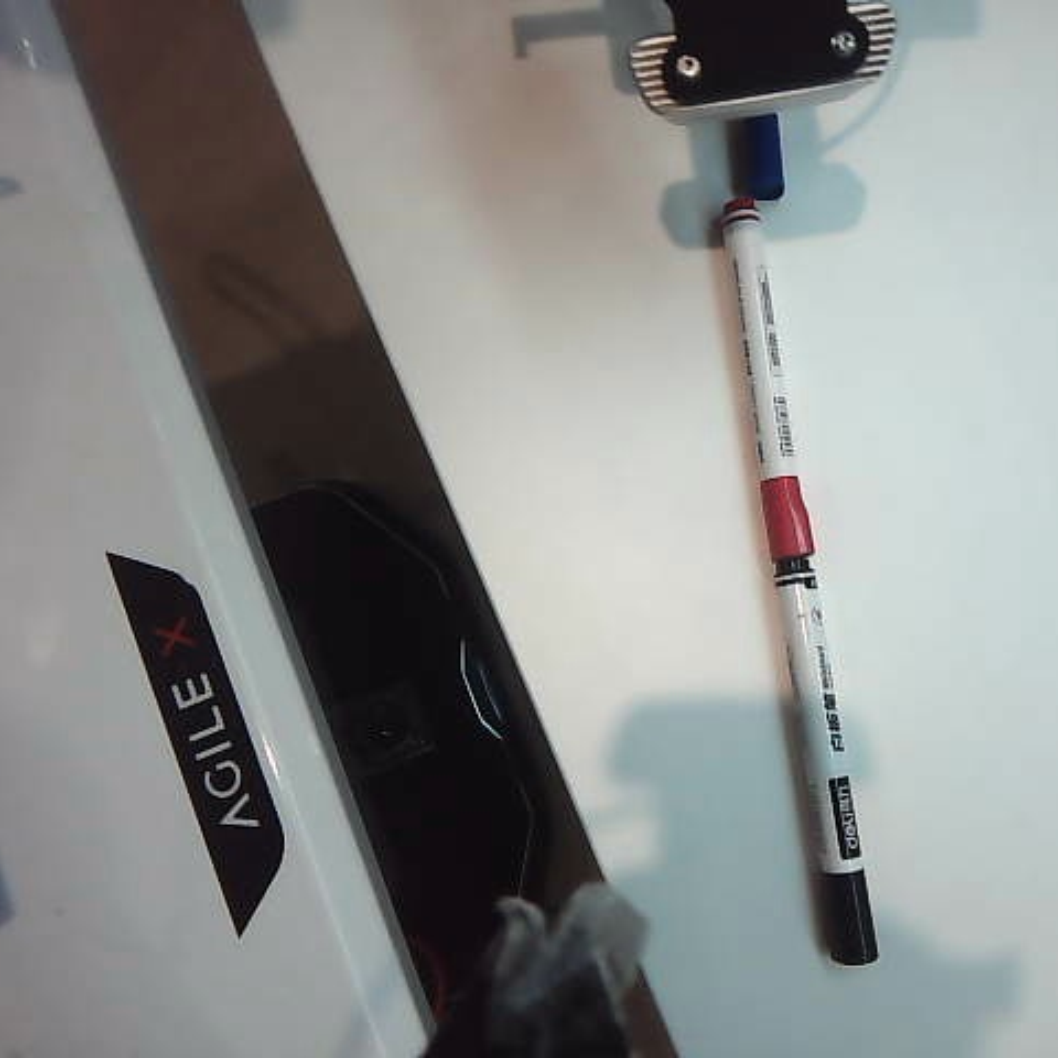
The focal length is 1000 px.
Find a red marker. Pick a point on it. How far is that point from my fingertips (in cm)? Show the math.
Where the fingertips would meet: at (551, 916), depth: about 9.6 cm
Red marker: at (787, 516), depth: about 38.0 cm
Ahead = object depth - fingertip depth = 38.0 - 9.6 = 28.4 cm
Right of the fingertips: about 6.3 cm
Down from the fingertips: about -4.1 cm
Total distance = sqrt(ahead^2 + right^2 + down^2) = sqrt(28.4^2 + 6.3^2 + (-4.1)^2) = 29.4 cm
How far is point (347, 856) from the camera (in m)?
0.375
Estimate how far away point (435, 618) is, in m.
1.018
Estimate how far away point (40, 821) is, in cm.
36.9
